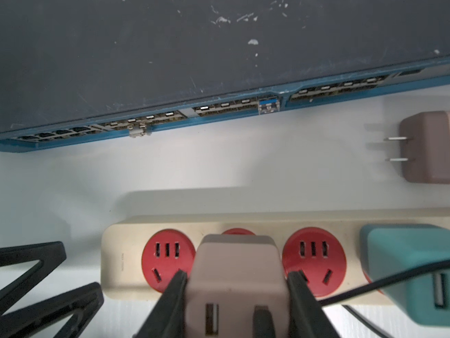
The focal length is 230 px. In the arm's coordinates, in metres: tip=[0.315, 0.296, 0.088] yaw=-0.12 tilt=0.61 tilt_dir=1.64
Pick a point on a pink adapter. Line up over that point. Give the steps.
Pink adapter: pixel (233, 304)
Going straight down, the gripper lands at: (237, 283)
Error right in the image ≈ 0.000 m
Error up in the image ≈ -0.003 m
Image right, in the arm's axes = (cos(yaw), sin(yaw)) = (cos(-0.12), sin(-0.12)) = (0.993, -0.120)
Image up, in the arm's axes = (-sin(yaw), cos(yaw)) = (0.120, 0.993)
Move = error right · image right + error up · image up = 0.000 · (0.993, -0.120) + (-0.003) · (0.120, 0.993) = (0.000, -0.003) m
Goal = tip + move = (0.315, 0.296) + (0.000, -0.003) = (0.315, 0.293) m
Length of the move = √(0.000² + (-0.003)²) = 0.003 m
Lined up to begin with (within 0.02 m)? 0.003 < 0.02, so yes
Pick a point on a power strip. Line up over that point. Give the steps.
Power strip: pixel (268, 223)
Going straight down, the gripper lands at: (237, 283)
Error right in the image ≈ 0.013 m
Error up in the image ≈ 0.016 m
Image right, in the arm's axes = (cos(yaw), sin(yaw)) = (cos(-0.12), sin(-0.12)) = (0.993, -0.120)
Image up, in the arm's axes = (-sin(yaw), cos(yaw)) = (0.120, 0.993)
Move = error right · image right + error up · image up = 0.013 · (0.993, -0.120) + 0.016 · (0.120, 0.993) = (0.015, 0.014) m
Goal = tip + move = (0.315, 0.296) + (0.015, 0.014) = (0.330, 0.310) m
Length of the move = √(0.015² + 0.014²) = 0.021 m
Lined up to begin with (within 0.02 m)? 0.021 ≥ 0.02, so no
